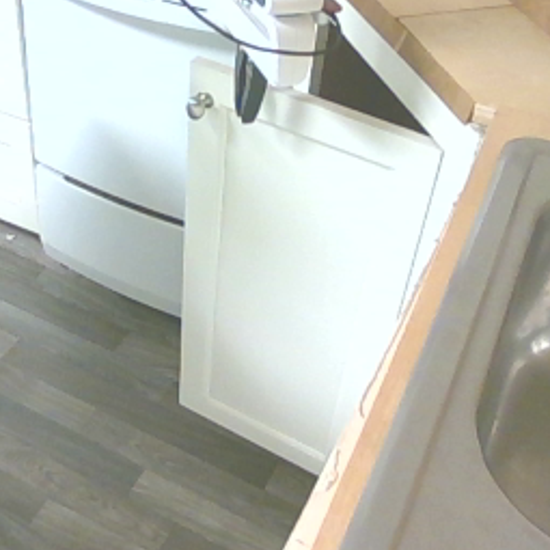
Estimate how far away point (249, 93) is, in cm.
99.4
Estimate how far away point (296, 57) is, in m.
0.880
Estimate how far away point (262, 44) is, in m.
0.915
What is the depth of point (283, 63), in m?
0.879
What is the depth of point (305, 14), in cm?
87.6
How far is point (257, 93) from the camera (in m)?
0.998
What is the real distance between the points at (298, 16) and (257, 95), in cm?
15.1
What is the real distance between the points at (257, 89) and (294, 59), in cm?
11.9
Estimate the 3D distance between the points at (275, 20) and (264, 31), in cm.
4.8
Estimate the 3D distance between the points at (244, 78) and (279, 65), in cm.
11.7
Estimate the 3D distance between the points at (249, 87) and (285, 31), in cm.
13.3
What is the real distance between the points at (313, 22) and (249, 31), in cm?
9.4
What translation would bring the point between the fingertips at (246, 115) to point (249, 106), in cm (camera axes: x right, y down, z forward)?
0.1, -0.9, -2.0
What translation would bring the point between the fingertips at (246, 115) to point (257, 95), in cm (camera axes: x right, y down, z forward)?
1.1, -2.1, -2.9
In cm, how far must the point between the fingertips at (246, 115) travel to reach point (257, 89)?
4.7
